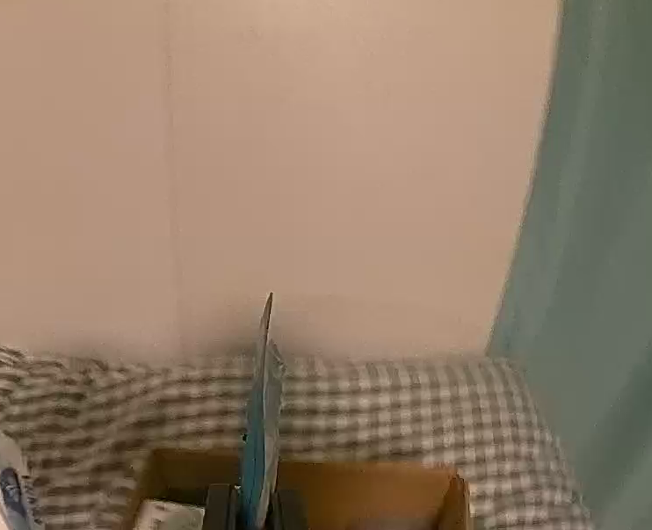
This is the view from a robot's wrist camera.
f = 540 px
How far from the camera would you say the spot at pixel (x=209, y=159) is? It's 0.451 m away.
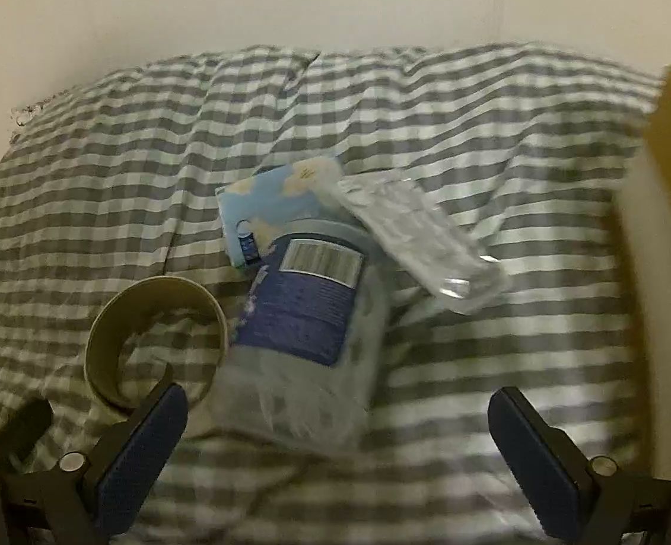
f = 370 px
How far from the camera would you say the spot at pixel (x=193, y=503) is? It's 0.124 m away.
